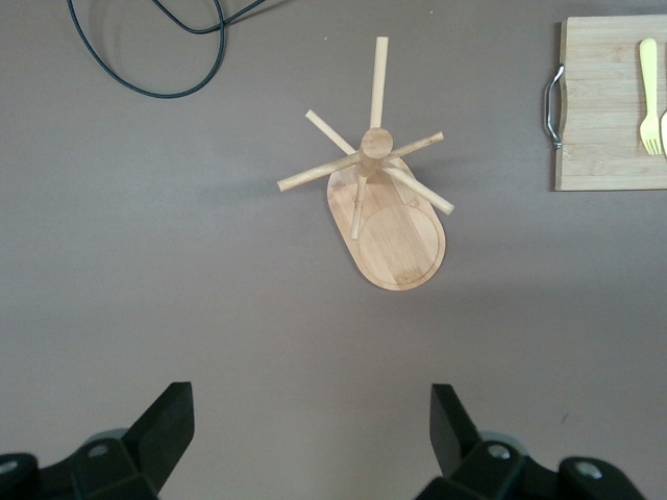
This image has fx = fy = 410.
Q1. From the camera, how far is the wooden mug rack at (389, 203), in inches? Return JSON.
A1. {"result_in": 23.3}

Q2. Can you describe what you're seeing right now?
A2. I'm looking down at a grey surface with a pegged stand on an oval base near the middle, a board with a handle and pale yellow cutlery on the right, a dark cable at the top left, and my two black gripper fingers at the bottom.

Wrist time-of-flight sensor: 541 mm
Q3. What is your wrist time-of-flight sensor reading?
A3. 541 mm

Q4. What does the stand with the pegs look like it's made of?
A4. It looks like it's made of light-coloured wood.

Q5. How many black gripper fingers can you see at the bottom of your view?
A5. Two

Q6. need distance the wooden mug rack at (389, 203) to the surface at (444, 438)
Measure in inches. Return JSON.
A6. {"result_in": 19.0}

